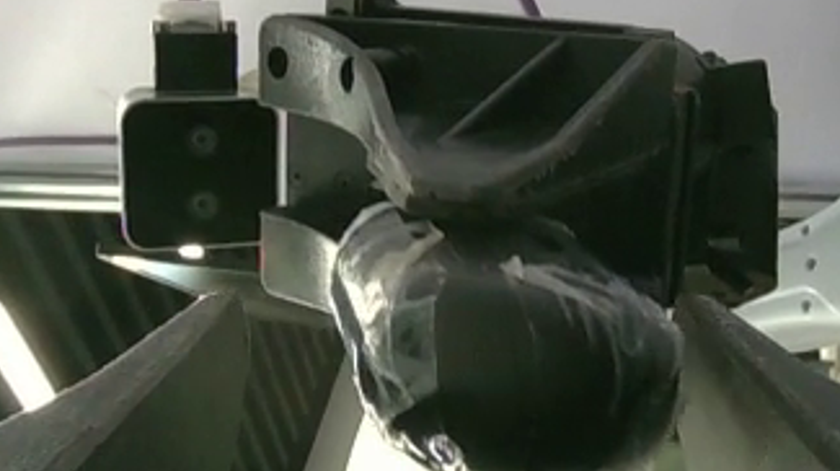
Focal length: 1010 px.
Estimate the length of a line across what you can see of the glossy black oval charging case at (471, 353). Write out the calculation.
Real size ≈ 4.2 cm
Opposite edges: (341, 338), (677, 378)
Size in pixels = √((677 - 341)² + (378 - 338)²) = 338 px
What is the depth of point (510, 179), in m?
0.147
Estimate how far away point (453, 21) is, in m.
0.234
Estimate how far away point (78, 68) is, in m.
0.855
